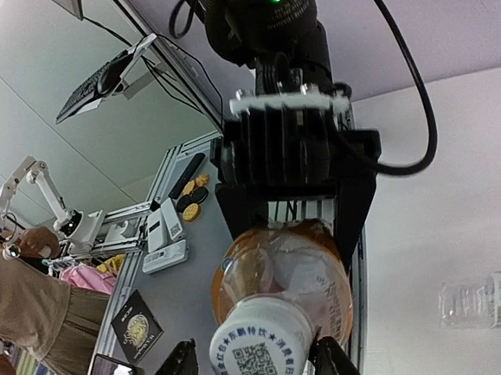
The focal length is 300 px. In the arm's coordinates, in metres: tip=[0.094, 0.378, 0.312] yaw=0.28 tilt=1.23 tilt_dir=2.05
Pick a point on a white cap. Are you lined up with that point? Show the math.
White cap: pixel (260, 346)
Where the gripper would land if lowered vertically: (254, 355)
Gap right in the image ≈ 0.012 m
Gap up in the image ≈ -0.002 m
Image right, in the arm's axes = (cos(yaw), sin(yaw)) = (cos(0.28), sin(0.28)) = (0.961, 0.276)
Image up, in the arm's axes = (-sin(yaw), cos(yaw)) = (-0.276, 0.961)
Move = gap right * image right + gap up * image up = 0.012 * (0.961, 0.276) + (-0.002) * (-0.276, 0.961) = (0.012, 0.001) m
Target = tip + move = (0.094, 0.378) + (0.012, 0.001) = (0.106, 0.379) m
Length of the move = sqrt(0.012^2 + 0.001^2) = 0.012 m
Lined up (within 0.02 m)? 0.012 < 0.02, so yes
